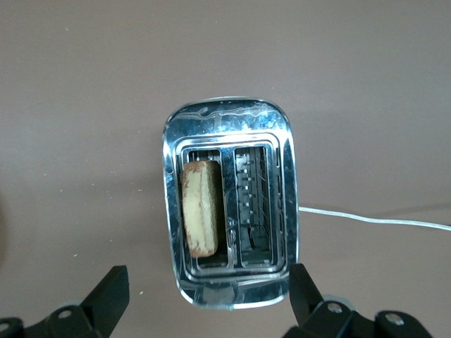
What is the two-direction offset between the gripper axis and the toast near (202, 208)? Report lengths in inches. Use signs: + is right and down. (-0.5, -0.3)
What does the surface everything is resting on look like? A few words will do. A plain, smooth greyish-brown surface
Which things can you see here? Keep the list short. Toaster, slice of bread, white cord, black gripper fingers
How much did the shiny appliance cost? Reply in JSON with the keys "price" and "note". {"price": null, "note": "The photo doesn't show what it cost, so I can't tell."}
